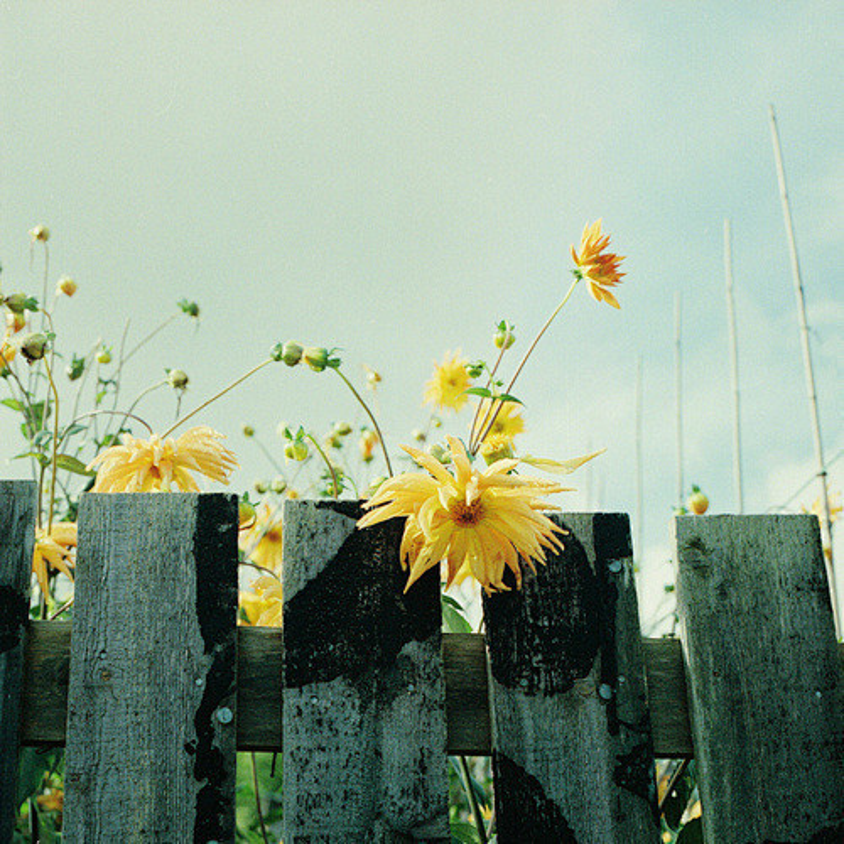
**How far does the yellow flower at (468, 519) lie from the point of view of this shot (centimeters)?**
74.7 centimeters.

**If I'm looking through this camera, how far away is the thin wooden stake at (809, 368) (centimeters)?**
152.3 centimeters.

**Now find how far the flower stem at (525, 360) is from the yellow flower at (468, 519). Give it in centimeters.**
20.0 centimeters.

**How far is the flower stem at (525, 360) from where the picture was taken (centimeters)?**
91.2 centimeters.

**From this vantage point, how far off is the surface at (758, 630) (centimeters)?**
80.0 centimeters.

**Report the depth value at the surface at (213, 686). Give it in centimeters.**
73.7 centimeters.

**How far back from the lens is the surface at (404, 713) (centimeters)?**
74.7 centimeters.

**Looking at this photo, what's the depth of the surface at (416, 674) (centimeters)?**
75.5 centimeters.

